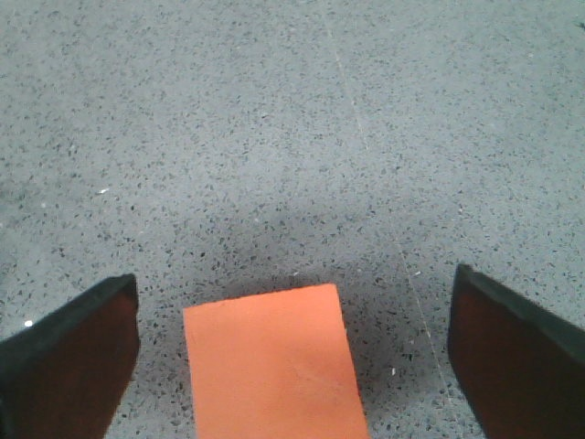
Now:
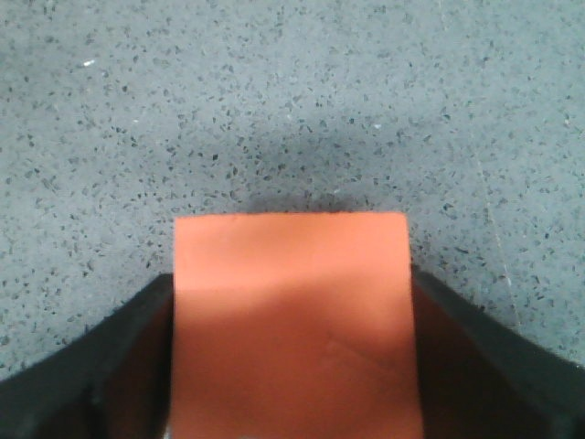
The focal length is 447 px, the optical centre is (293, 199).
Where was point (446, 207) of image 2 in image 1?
[377, 280]
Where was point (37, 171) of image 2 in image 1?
[67, 275]
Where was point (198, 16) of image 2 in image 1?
[185, 150]
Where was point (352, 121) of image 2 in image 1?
[303, 220]
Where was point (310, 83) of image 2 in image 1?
[271, 194]
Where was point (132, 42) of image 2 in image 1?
[137, 173]
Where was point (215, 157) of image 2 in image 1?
[202, 254]
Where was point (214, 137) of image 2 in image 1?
[201, 239]
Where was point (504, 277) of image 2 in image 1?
[424, 331]
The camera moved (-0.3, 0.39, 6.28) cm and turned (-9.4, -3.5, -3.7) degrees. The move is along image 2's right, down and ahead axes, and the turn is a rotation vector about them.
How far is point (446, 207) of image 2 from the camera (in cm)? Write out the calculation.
In image 1: (377, 280)
Lens distortion: small
With the camera's turn undone = (377, 280) rotated by (9.4, 3.5, 3.7) degrees = (401, 212)
Disparity in x = 401 - 446 = -45 px
Pixels from centre = 401 - 293 = 108 px
Depth = (focal length * move right - pixels from centre * move ahead) / disparity = (447 * (-0.3) - 108 * 6.28) / (-45) = (-134.1 - 678.24) / (-45) = -812.34 / (-45) = 18.1 cm
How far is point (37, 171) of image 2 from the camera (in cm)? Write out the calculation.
In image 1: (67, 275)
Lens distortion: small
With the camera's turn undone = (67, 275) rotated by (9.4, 3.5, 3.7) degrees = (101, 187)
Disparity in x = 101 - 37 = 64 px
Pixels from centre = 101 - 293 = -192 px
Depth = (focal length * move right - pixels from centre * move ahead) / disparity = (447 * (-0.3) - (-192) * 6.28) / 64 = (-134.1 - (-1205.76)) / 64 = 1071.66 / 64 = 16.7 cm
